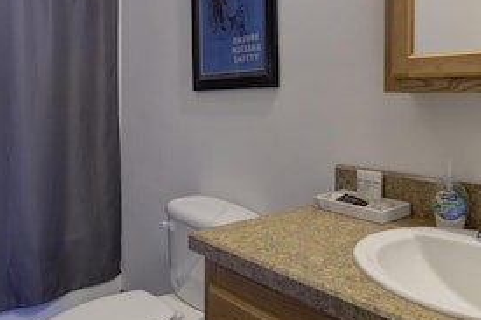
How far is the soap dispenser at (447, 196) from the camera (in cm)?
104.8
